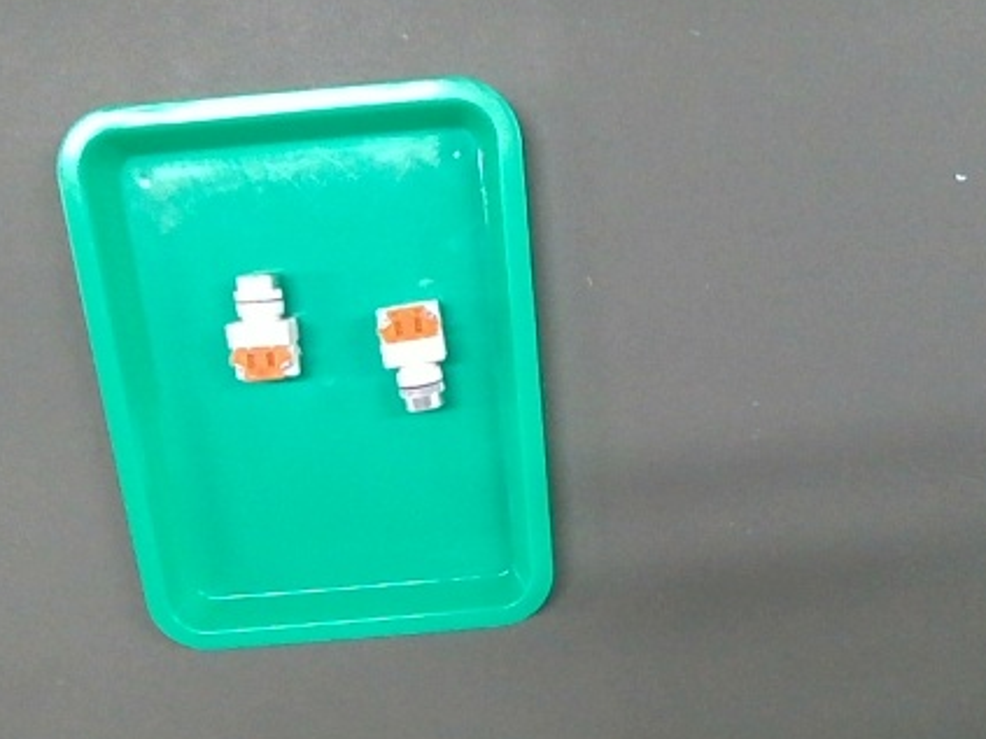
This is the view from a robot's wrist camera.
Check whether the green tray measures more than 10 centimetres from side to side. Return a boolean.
True

